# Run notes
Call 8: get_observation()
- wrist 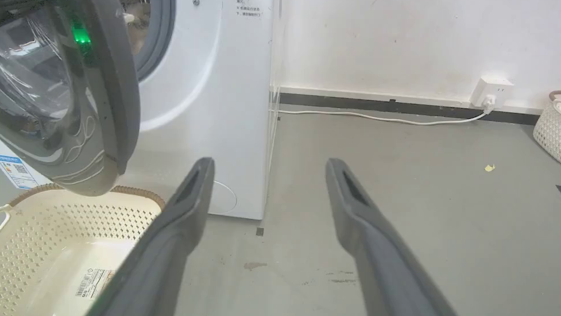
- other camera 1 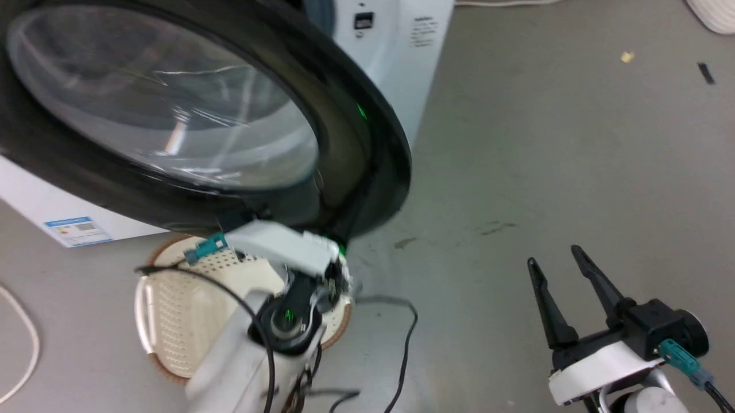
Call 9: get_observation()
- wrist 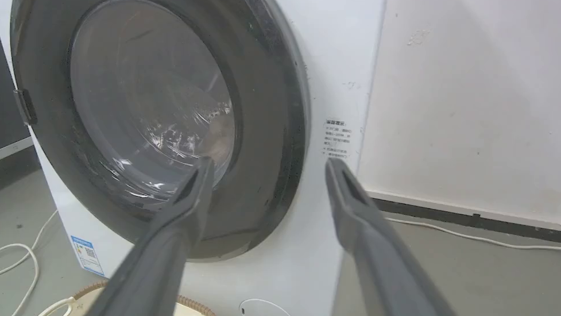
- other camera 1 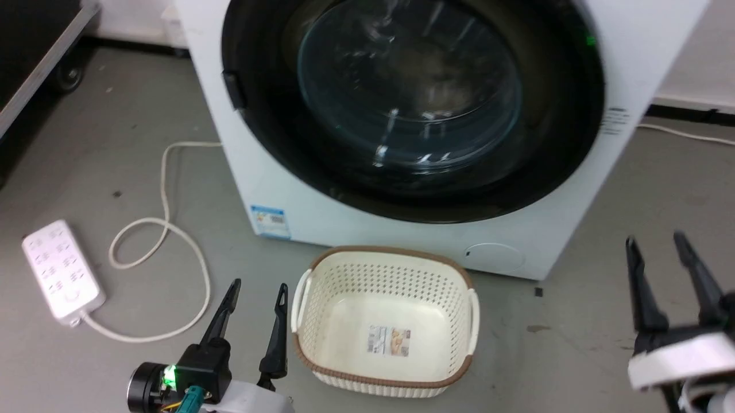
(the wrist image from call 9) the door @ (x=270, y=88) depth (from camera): 29 centimeters
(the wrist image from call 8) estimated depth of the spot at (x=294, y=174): 78 centimeters
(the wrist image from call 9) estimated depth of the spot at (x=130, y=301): 6 centimeters
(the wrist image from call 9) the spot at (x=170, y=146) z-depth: 48 centimeters
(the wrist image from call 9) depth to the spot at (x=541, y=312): 67 centimeters
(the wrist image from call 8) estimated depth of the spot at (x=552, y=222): 71 centimeters
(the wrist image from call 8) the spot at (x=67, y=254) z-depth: 55 centimeters
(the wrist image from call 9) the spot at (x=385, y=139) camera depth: 89 centimeters
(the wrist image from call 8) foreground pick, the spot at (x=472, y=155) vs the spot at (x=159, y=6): the spot at (x=159, y=6)
